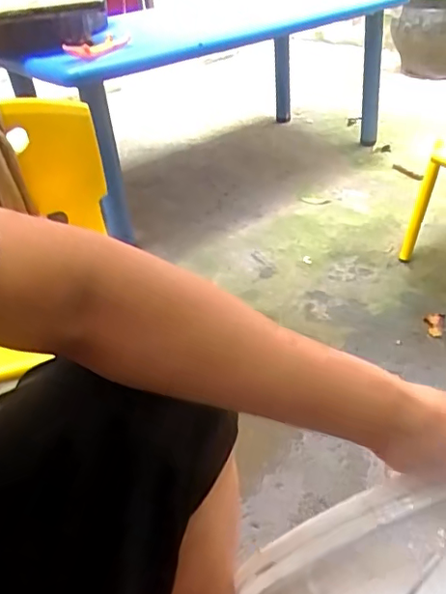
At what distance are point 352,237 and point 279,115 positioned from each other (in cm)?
77.2

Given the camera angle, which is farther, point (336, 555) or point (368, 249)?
point (368, 249)

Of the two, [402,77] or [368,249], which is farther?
[402,77]

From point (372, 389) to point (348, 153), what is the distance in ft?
4.967

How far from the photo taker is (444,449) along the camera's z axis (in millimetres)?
370

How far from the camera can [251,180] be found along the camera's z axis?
166.2 cm

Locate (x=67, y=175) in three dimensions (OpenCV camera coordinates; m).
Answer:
(-0.243, -0.190, 0.865)

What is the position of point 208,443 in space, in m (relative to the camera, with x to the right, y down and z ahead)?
(-0.011, 0.110, 0.426)

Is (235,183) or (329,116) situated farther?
(329,116)

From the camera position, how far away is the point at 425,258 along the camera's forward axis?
1317 mm

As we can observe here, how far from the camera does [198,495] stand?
0.425m

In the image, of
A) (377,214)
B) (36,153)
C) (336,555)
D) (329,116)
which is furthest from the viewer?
(329,116)

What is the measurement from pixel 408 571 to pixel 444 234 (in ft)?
3.888

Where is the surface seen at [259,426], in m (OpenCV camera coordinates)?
(0.058, 0.206, 0.904)

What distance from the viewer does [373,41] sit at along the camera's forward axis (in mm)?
1580

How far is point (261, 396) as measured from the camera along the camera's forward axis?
36.4 cm

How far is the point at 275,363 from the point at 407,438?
4.08 inches

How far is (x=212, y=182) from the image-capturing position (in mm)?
1650

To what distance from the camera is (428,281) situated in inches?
47.96

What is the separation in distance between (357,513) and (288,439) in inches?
19.20

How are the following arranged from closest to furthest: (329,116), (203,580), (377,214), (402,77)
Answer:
1. (203,580)
2. (377,214)
3. (329,116)
4. (402,77)

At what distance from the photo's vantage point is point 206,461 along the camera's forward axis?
1.402ft

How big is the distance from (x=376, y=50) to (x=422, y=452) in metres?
1.542
